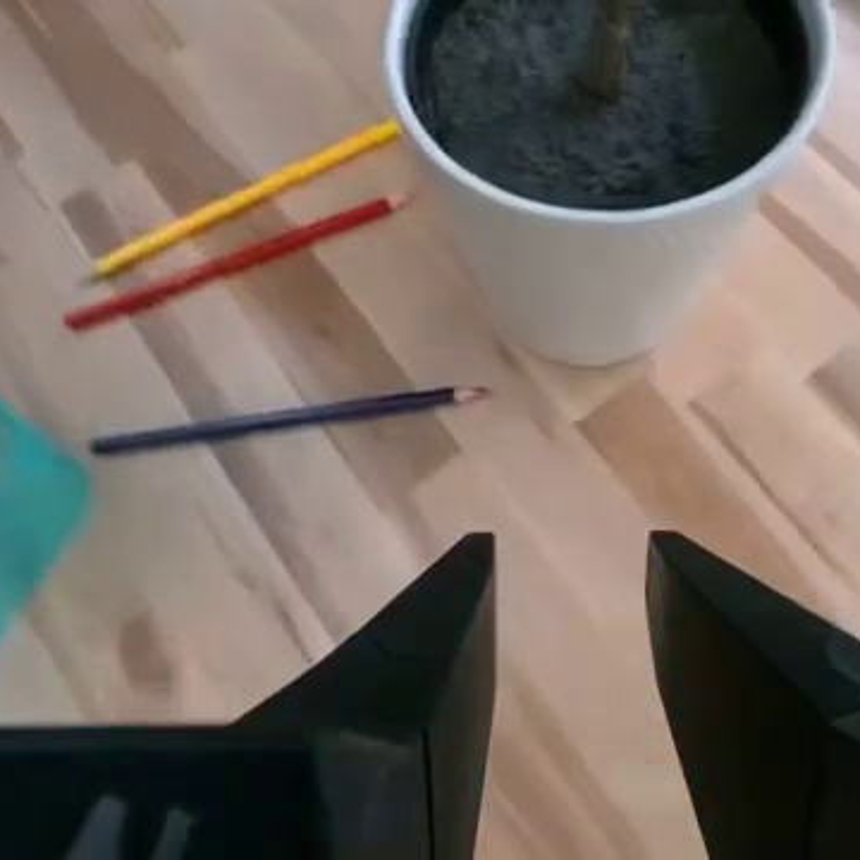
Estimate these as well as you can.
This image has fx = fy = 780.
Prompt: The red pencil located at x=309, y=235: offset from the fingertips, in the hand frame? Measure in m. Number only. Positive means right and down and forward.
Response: (-0.105, -0.014, 0.283)

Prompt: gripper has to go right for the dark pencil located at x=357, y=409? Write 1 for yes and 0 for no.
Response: 0

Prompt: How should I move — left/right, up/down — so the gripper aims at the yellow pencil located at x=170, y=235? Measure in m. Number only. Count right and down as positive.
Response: (-0.173, -0.014)

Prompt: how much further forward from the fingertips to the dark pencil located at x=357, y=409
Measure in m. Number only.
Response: 0.224

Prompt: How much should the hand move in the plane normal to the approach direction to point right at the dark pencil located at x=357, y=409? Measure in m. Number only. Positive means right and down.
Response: (-0.076, 0.054)

